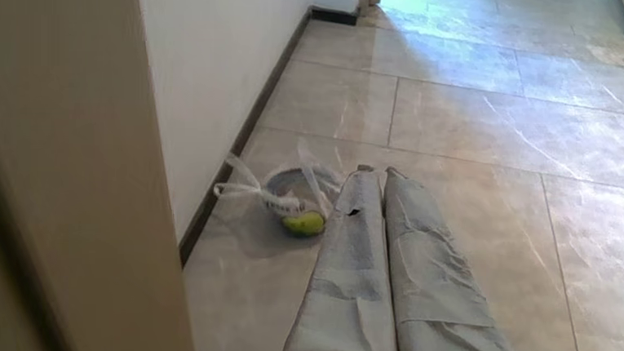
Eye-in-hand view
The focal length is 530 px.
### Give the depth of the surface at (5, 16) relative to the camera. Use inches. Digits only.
10.1

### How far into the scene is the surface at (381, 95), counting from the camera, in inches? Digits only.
67.0

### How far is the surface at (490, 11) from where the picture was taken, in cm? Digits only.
235.1

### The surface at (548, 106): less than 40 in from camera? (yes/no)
no

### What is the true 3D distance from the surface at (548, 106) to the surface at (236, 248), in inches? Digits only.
45.6

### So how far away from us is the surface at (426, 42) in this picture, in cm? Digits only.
203.9

